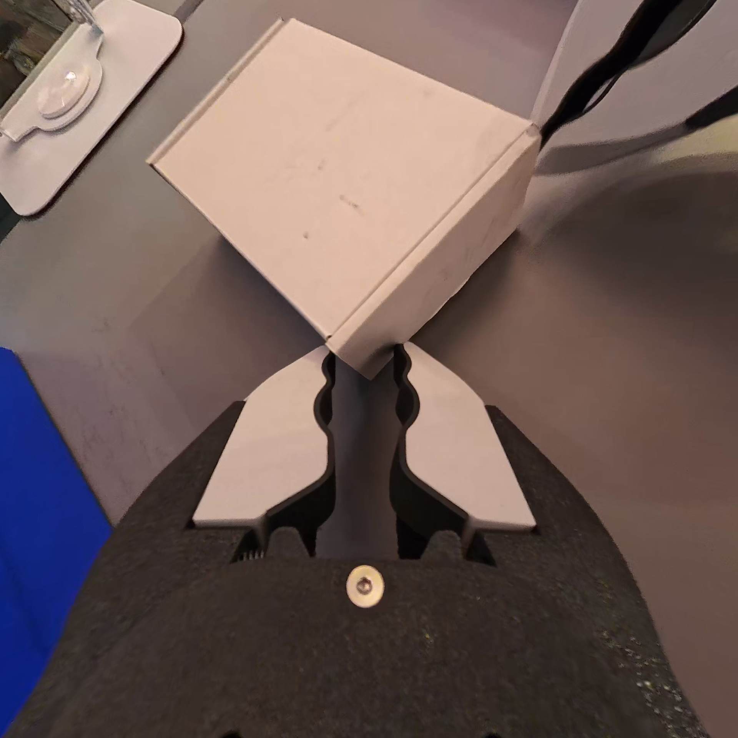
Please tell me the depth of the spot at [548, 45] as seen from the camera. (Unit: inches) Approx. 6.9 inches.
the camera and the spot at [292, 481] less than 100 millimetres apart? Yep.
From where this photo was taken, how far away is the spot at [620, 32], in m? Approx. 0.098 metres.
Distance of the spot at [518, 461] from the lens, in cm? Approx. 7.6 centimetres.
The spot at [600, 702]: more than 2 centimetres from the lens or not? Yep.
